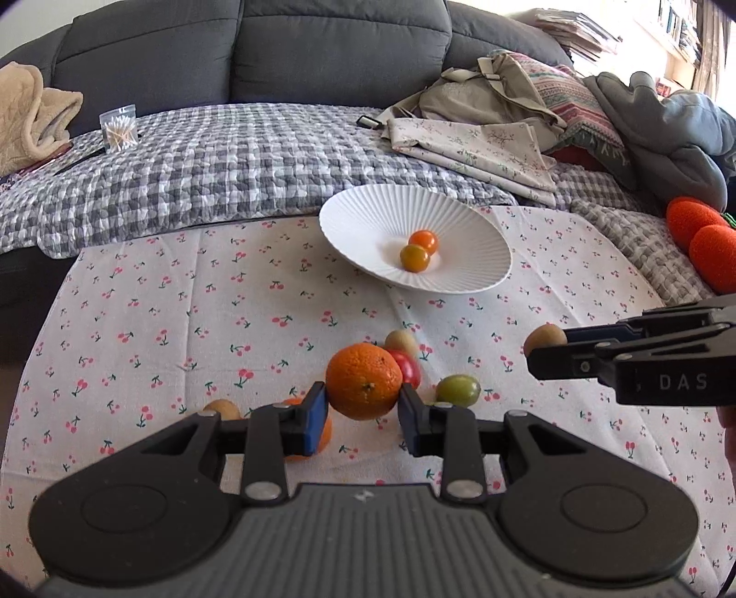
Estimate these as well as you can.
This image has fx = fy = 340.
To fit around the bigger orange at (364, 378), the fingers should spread 3.3 cm.
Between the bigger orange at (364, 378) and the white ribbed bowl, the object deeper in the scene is the white ribbed bowl.
